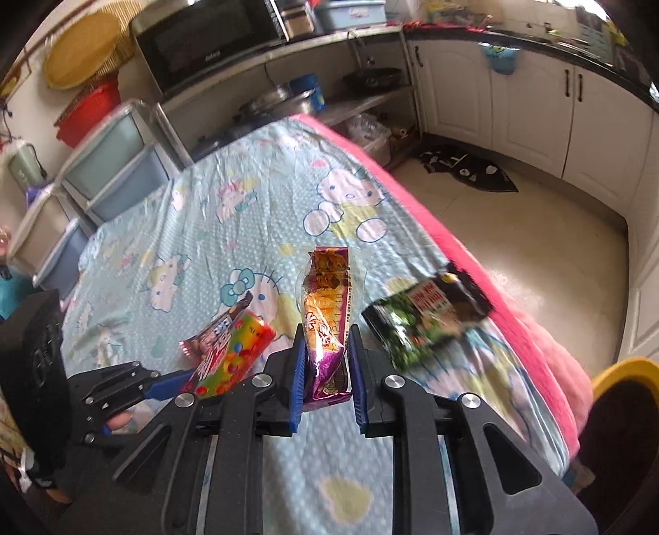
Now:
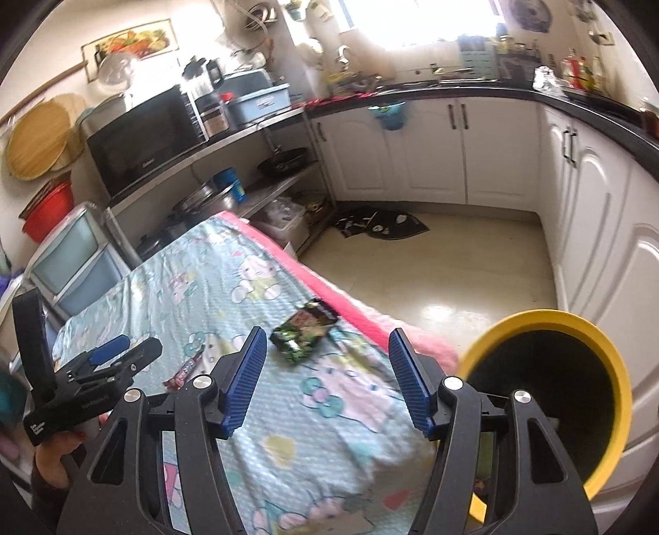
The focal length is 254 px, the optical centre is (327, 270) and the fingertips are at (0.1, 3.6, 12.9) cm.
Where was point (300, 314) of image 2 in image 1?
[425, 287]
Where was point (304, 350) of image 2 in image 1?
[422, 352]
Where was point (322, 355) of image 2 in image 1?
[446, 366]
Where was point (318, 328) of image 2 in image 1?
[451, 320]
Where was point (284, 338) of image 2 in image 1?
[392, 323]
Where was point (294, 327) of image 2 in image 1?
[411, 306]
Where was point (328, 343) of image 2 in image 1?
[460, 350]
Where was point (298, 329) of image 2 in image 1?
[417, 311]
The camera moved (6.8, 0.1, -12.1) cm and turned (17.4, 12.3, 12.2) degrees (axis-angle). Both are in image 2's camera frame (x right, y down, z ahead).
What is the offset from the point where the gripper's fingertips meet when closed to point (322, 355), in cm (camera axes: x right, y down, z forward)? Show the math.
In image 1: (446, 366)
Lens distortion: too large to triangulate
Depth by eye ~ 25.5 cm
Right of the camera ~ -0.6 cm
Down from the camera ~ 8.9 cm
Offset = (right, down, depth) - fingertips = (-0.6, 8.9, 25.5) - (0.1, 3.6, 12.9) = (-0.7, 5.3, 12.6) cm
Between the fingers? no
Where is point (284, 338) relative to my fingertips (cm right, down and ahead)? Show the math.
In image 1: (392, 323)
Lens distortion: small
With the camera's turn undone = (392, 323) rotated by (-17.4, -12.3, -12.2) degrees = (359, 397)
Shift in x = 359 - 284 = 75 px
Pixels from centre = 359 - 327 = 32 px
Depth = (focal length * move right - pixels from centre * move ahead) / shift = (254 * 6.8 - 32 * (-12.1)) / 75 = (1727.2 - (-387.2)) / 75 = 2114.4 / 75 = 28.2 cm
Right of the camera ~ -4.9 cm
Down from the camera ~ 7.9 cm
Offset = (right, down, depth) - fingertips = (-4.9, 7.9, 28.2) - (0.1, 3.6, 12.9) = (-5.0, 4.3, 15.3) cm
Between the fingers? no
